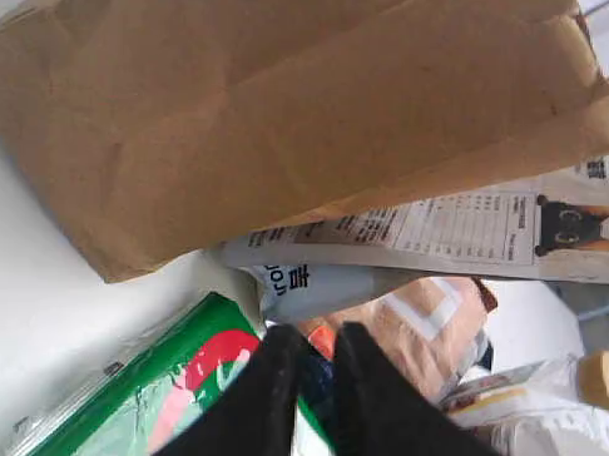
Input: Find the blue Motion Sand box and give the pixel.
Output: no blue Motion Sand box visible
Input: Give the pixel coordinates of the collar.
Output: not in this picture
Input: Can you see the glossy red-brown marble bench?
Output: nope
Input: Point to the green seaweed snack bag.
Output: column 143, row 392
